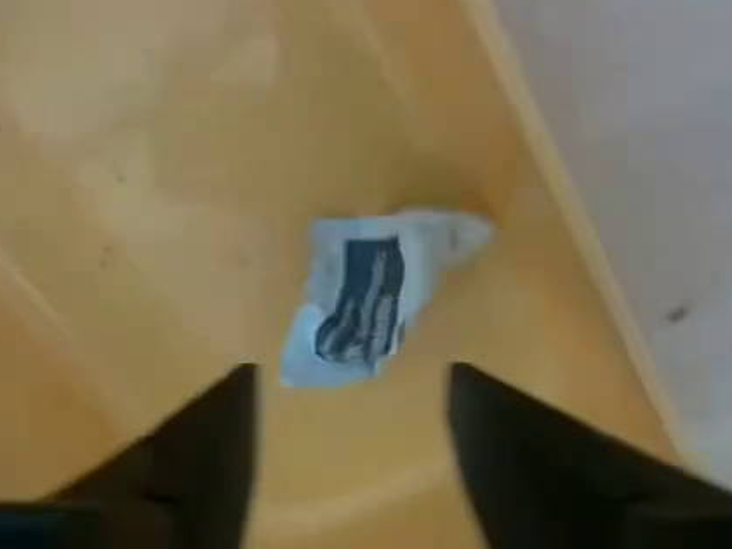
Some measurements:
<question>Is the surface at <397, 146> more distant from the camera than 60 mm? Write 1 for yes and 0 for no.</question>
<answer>1</answer>
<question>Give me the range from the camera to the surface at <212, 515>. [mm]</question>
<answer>69 mm.</answer>
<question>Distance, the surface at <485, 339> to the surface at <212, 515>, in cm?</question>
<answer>10.0 cm.</answer>
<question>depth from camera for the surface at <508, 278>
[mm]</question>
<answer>146 mm.</answer>
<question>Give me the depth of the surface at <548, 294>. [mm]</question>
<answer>150 mm.</answer>
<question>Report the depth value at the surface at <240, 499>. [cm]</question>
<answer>8.5 cm.</answer>
